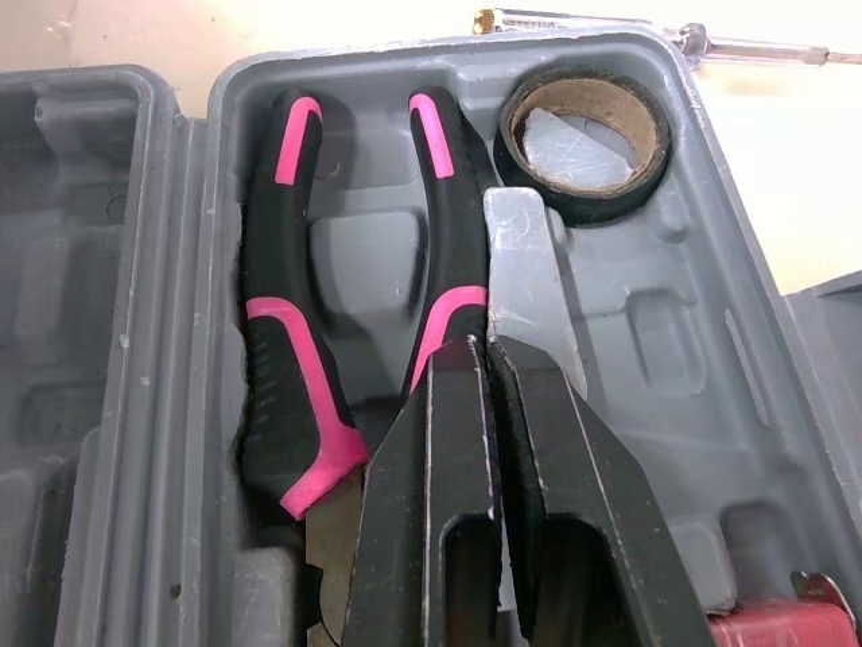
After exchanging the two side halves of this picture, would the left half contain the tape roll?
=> Yes.
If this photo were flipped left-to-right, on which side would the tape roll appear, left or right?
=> Left.
